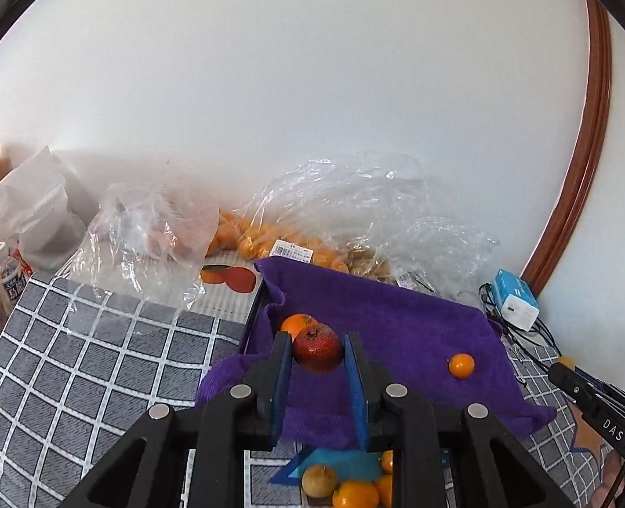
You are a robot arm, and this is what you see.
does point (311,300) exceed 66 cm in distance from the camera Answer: no
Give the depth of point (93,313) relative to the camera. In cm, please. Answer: 20.5 cm
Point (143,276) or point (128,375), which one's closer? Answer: point (128,375)
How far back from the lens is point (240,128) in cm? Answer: 39.0 cm
